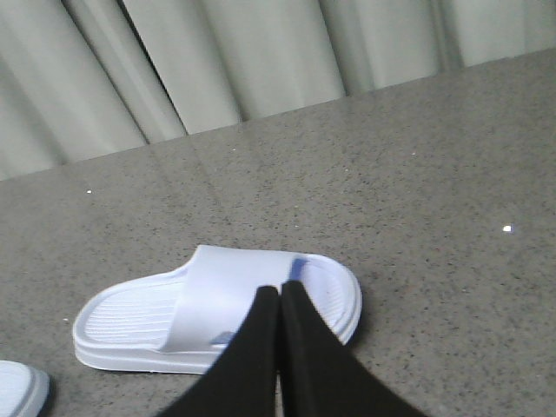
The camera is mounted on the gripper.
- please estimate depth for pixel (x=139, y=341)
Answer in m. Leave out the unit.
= 0.319
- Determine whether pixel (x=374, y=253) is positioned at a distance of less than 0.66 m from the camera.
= yes
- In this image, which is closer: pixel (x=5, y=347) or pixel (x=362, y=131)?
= pixel (x=5, y=347)
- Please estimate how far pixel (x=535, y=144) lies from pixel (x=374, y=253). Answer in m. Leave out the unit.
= 0.199
